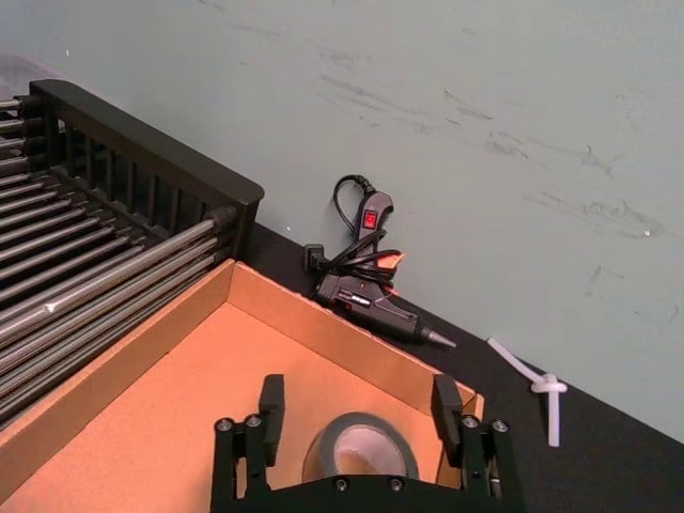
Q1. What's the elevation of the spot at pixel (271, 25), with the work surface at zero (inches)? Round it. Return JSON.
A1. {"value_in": 7}

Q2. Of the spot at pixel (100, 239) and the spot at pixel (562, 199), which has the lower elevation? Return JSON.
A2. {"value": "spot at pixel (100, 239)"}

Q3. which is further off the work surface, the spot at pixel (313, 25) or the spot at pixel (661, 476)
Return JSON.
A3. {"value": "spot at pixel (313, 25)"}

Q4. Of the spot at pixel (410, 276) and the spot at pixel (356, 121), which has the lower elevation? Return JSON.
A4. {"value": "spot at pixel (410, 276)"}

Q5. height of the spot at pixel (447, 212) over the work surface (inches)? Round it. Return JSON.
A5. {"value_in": 4}

